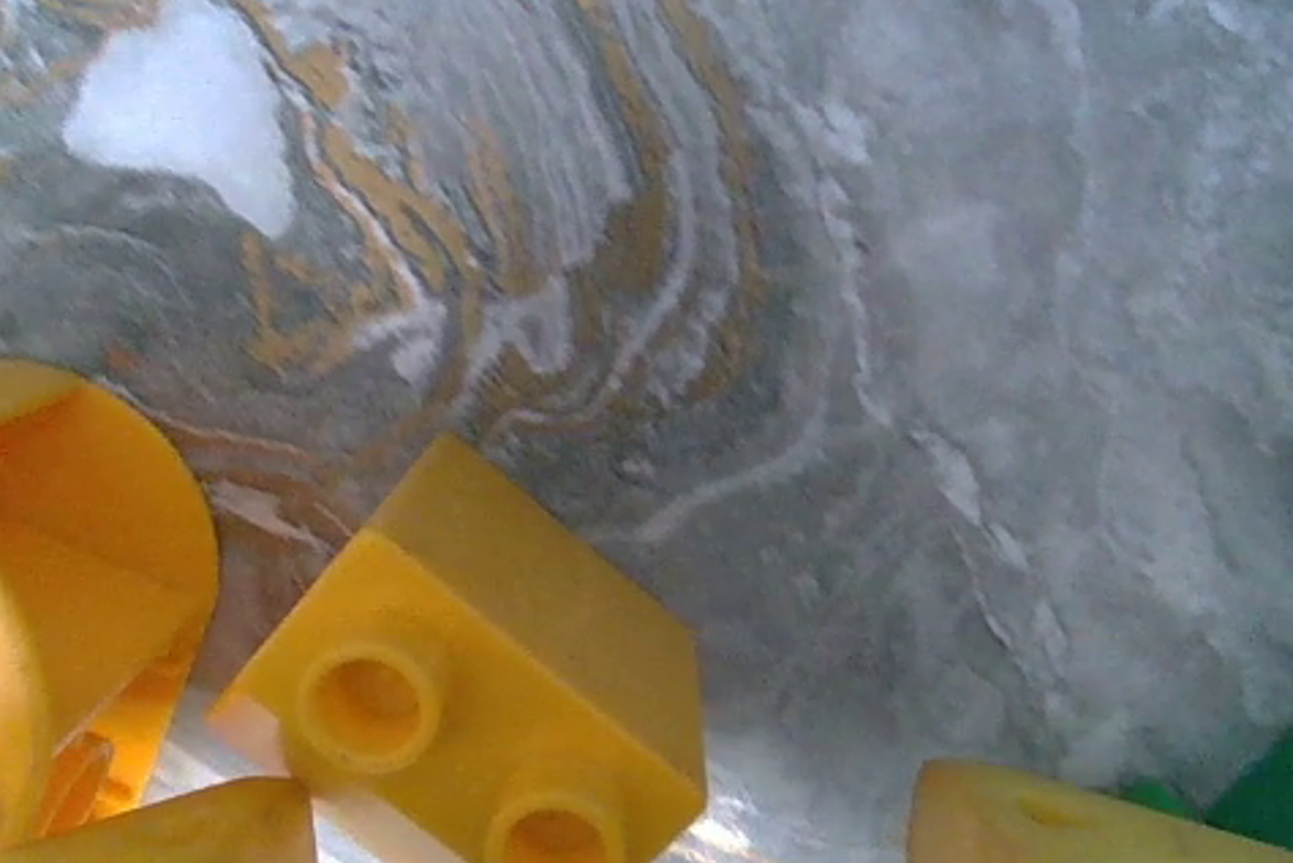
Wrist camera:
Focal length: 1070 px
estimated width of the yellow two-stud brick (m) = 0.03
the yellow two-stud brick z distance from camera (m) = 0.08
